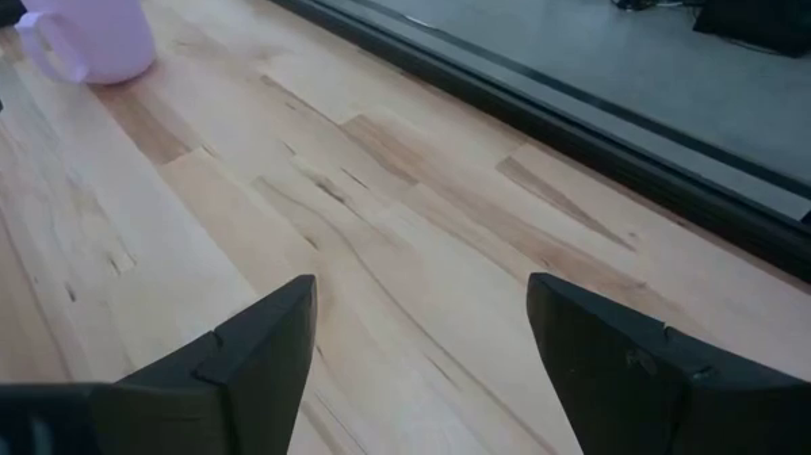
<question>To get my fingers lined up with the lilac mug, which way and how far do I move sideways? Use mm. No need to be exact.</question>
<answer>left: 252 mm</answer>
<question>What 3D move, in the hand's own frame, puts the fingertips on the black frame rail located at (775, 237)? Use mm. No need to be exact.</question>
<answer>right: 213 mm, then down: 44 mm, then forward: 131 mm</answer>
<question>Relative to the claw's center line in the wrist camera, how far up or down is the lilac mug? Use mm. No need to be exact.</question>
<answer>up: 92 mm</answer>
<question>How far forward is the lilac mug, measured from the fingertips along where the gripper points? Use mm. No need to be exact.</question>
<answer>288 mm</answer>
